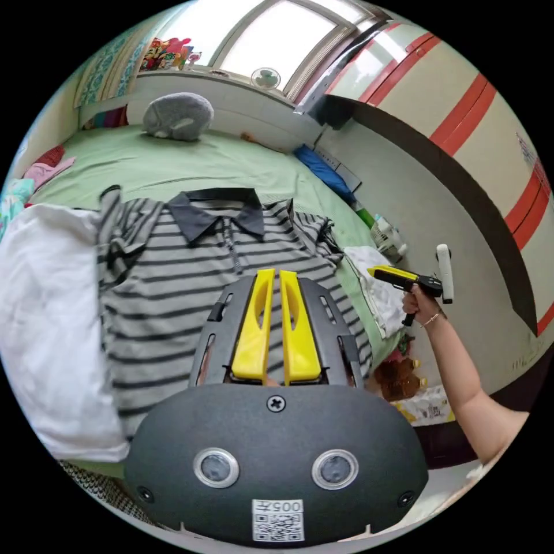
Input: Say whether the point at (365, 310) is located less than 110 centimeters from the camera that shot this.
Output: yes
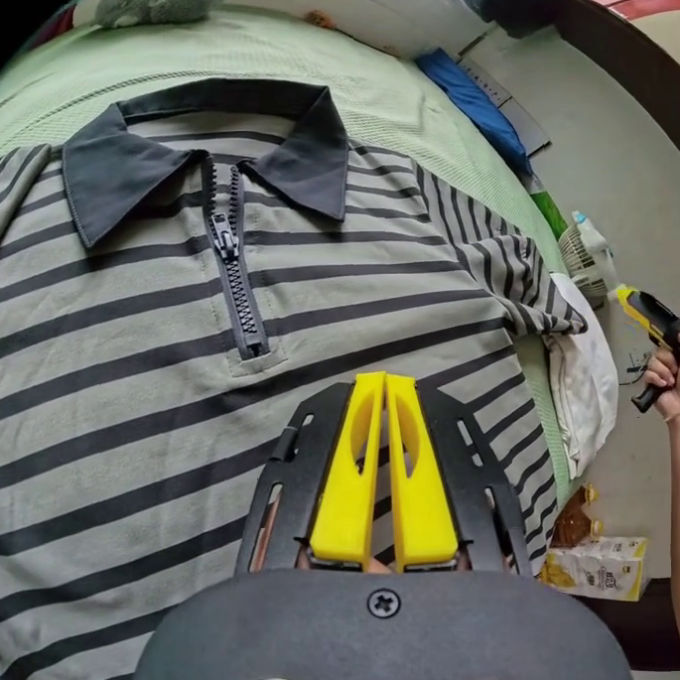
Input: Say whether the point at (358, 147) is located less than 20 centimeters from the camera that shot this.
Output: no
